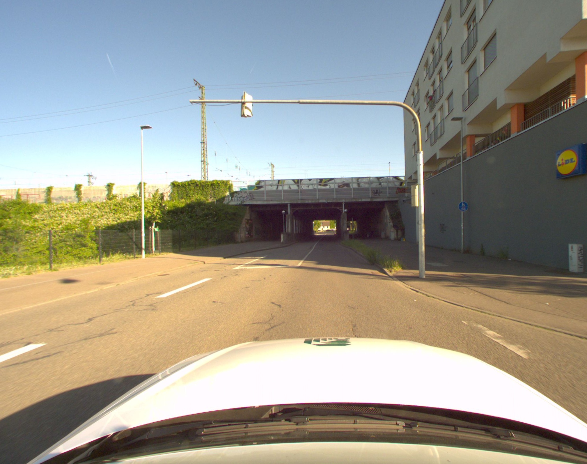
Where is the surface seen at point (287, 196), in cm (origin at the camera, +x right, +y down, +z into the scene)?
(-70, -503, 4077)

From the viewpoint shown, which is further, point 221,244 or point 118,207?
point 118,207

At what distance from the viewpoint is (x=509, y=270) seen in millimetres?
9098

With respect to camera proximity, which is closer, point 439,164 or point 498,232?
point 498,232

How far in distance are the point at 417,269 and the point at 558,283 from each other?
428cm

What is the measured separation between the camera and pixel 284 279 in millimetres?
9372

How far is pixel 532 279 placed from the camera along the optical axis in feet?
24.9

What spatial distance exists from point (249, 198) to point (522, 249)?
3472 centimetres

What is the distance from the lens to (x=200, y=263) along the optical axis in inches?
656

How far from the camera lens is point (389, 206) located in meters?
38.1

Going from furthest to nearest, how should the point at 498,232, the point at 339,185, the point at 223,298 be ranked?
the point at 339,185, the point at 498,232, the point at 223,298

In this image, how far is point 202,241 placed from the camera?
32.3 meters

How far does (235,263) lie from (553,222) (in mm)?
14368

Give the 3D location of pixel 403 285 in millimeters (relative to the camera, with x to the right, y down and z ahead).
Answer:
(3346, 1586, 8221)

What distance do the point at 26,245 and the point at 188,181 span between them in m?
18.2

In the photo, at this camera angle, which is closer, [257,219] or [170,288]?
[170,288]

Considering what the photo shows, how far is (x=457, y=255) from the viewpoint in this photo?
14691mm

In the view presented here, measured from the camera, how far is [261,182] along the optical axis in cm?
4141

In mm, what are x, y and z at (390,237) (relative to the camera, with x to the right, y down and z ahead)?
(12658, 646, 35468)

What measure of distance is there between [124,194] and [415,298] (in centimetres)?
4782

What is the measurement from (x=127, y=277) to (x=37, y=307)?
404 centimetres

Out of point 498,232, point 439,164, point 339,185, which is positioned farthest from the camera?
point 339,185

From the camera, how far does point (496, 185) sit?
1313cm
